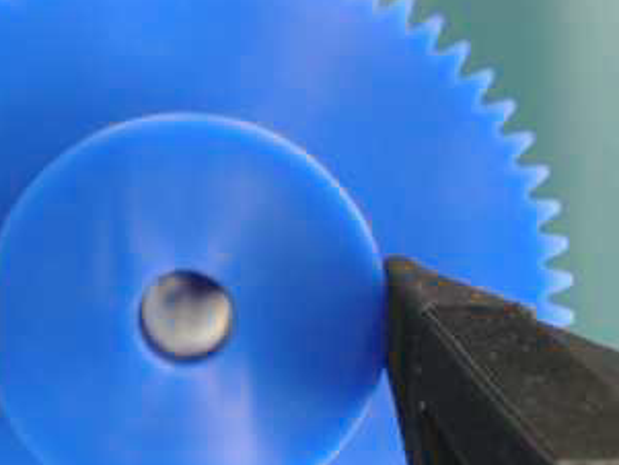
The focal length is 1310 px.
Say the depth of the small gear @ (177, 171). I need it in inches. approx. 6.0 inches
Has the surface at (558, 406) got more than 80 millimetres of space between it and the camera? yes
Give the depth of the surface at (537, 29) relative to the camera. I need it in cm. approx. 25.1 centimetres
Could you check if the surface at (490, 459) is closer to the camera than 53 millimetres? no
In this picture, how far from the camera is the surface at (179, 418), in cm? approx. 15.3 centimetres
